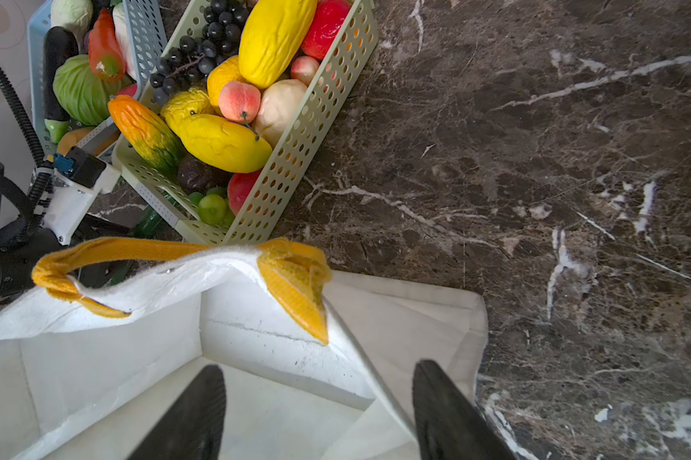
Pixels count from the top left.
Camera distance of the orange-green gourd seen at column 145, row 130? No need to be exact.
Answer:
I'd say 0.37 meters.
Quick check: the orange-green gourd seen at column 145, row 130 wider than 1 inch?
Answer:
yep
